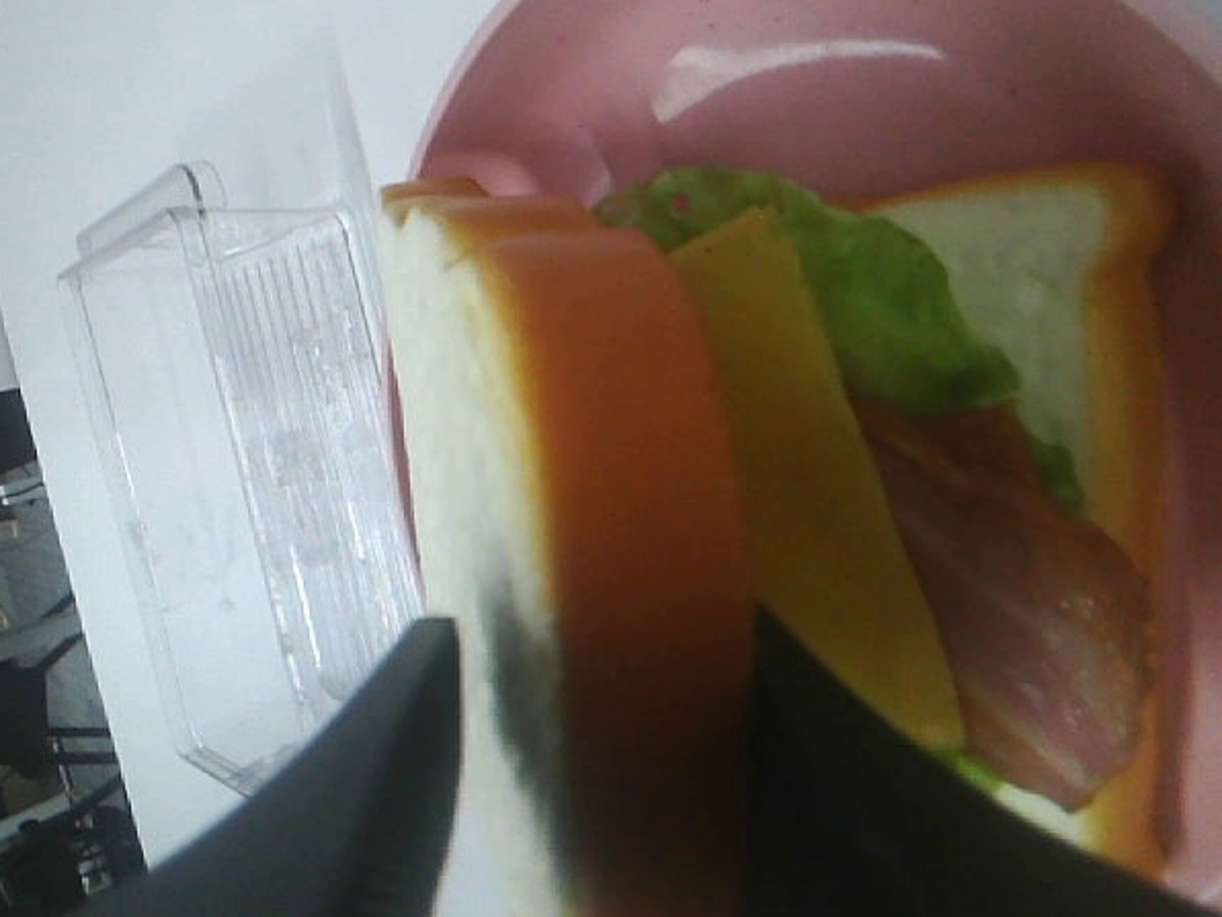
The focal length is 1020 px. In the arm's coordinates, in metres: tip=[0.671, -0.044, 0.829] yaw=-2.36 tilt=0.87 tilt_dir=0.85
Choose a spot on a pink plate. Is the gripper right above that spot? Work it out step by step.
Pink plate: at (864, 78)
Where the gripper would land: (772, 569)
Gap right in the picture ≈ -0.024 m (as if seen from straight overhead; perspective puts the point's pixel right of the landing spot)
Gap up in the picture ≈ 0.060 m
Picture right, in the arm's axes = (cos(yaw), sin(yaw)) = (cos(-2.36), sin(-2.36)) = (-0.710, -0.704)
Picture up, in the arm's axes = (-sin(yaw), cos(yaw)) = (0.704, -0.710)
Move = gap right · picture right + gap up · picture up = -0.024 · (-0.710, -0.704) + 0.060 · (0.704, -0.710) = (0.059, -0.026) m
Target = tip + move = (0.671, -0.044) + (0.059, -0.026) = (0.730, -0.070) m
Distance to move = √(0.059² + (-0.026)²) = 0.064 m
Lined up (within 0.02 m)? 0.064 ≥ 0.02, so no
